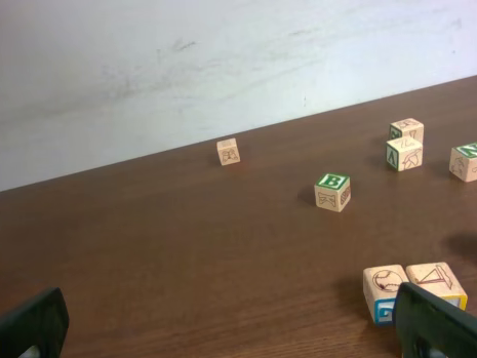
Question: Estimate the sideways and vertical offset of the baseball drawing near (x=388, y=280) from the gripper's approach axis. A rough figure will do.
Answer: 5 inches to the right, 4 inches down.

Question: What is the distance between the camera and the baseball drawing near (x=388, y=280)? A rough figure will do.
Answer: 10 inches.

